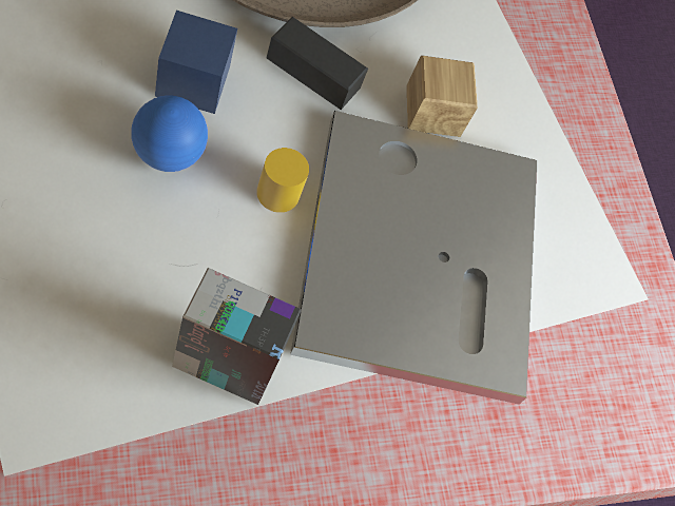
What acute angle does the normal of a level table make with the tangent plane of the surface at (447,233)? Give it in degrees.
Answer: 90
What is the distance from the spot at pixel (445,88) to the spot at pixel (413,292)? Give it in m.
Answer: 0.12
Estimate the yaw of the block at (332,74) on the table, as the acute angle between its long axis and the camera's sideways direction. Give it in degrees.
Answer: 34
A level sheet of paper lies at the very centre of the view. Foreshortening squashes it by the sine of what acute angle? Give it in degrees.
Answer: 60
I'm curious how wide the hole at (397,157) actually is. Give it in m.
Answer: 0.02
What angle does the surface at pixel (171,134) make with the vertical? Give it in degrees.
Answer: 56
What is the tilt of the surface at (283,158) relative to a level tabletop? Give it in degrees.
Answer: 0
